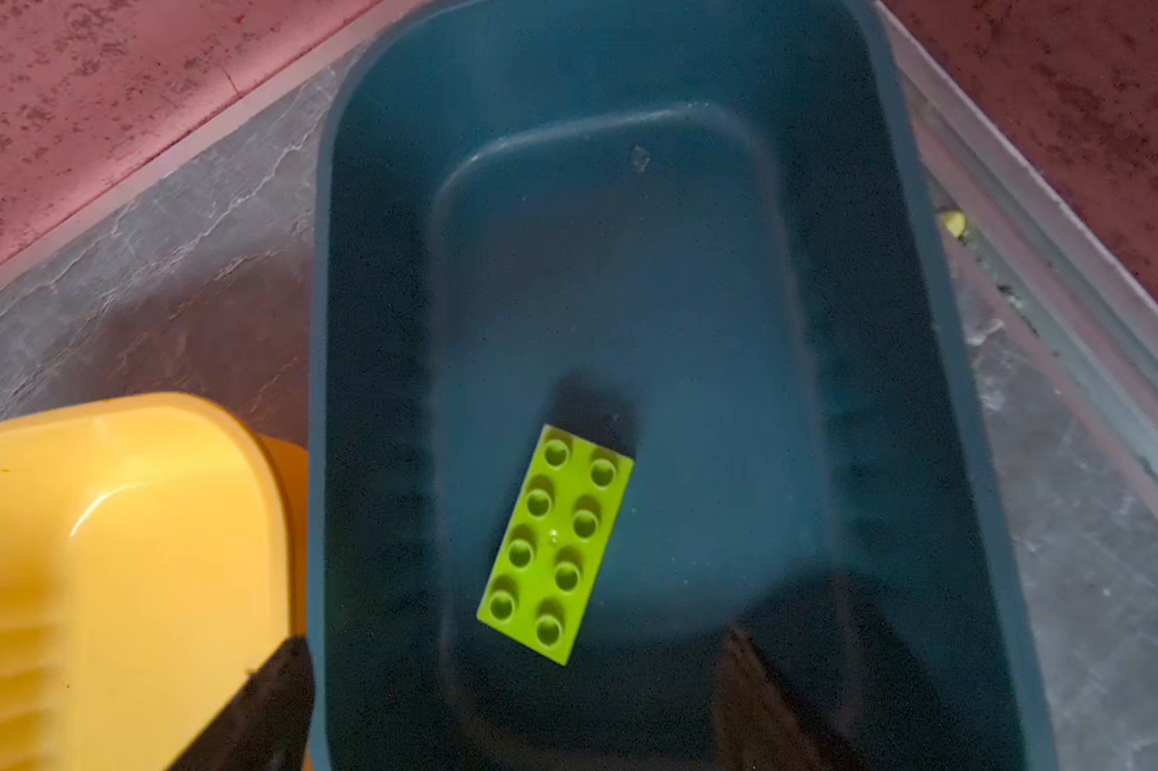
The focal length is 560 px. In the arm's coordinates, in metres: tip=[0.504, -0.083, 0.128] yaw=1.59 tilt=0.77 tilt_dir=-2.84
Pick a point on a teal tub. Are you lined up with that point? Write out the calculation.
Teal tub: at (929, 303)
Going straight down, the gripper lands at: (572, 601)
Offset right in the image ≈ 0.092 m
Offset up in the image ≈ 0.068 m
Image right, in the arm's axes = (cos(yaw), sin(yaw)) = (cos(1.59), sin(1.59)) = (-0.019, 1.000)
Image up, in the arm's axes = (-sin(yaw), cos(yaw)) = (-1.000, -0.019)
Move = offset right · image right + offset up · image up = 0.092 · (-0.019, 1.000) + 0.068 · (-1.000, -0.019) = (-0.070, 0.091) m
Goal = tip + move = (0.504, -0.083) + (-0.070, 0.091) = (0.434, 0.008) m
Distance to move = √((-0.070)² + 0.091²) = 0.115 m
Lined up (within 0.02 m)? 0.115 ≥ 0.02, so no
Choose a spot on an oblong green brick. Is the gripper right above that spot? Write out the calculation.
Oblong green brick: at (554, 544)
Going straight down, the gripper lands at: (572, 601)
Offset right in the image ≈ -0.005 m
Offset up in the image ≈ 0.016 m
Image right, in the arm's axes = (cos(yaw), sin(yaw)) = (cos(1.59), sin(1.59)) = (-0.019, 1.000)
Image up, in the arm's axes = (-sin(yaw), cos(yaw)) = (-1.000, -0.019)
Move = offset right · image right + offset up · image up = -0.005 · (-0.019, 1.000) + 0.016 · (-1.000, -0.019) = (-0.016, -0.005) m
Goal = tip + move = (0.504, -0.083) + (-0.016, -0.005) = (0.488, -0.088) m
Distance to move = √((-0.016)² + (-0.005)²) = 0.017 m
Lined up (within 0.02 m)? 0.017 < 0.02, so yes
